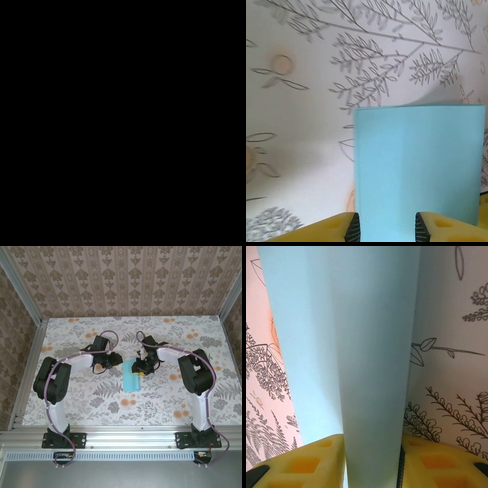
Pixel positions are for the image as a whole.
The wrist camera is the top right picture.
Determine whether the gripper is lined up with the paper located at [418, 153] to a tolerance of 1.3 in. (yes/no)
Yes.

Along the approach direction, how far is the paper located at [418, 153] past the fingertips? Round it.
0.06 m more.

